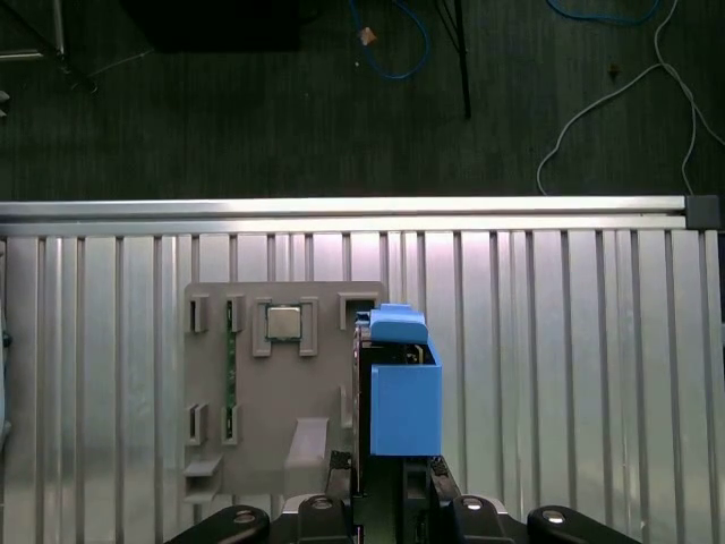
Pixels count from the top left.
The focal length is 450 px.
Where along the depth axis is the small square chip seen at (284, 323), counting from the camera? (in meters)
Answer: 0.449
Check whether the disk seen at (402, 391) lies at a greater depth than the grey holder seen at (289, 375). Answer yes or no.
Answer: no
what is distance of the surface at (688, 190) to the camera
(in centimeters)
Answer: 135.2
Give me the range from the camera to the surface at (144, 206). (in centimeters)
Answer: 46.4
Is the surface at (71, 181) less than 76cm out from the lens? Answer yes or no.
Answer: no
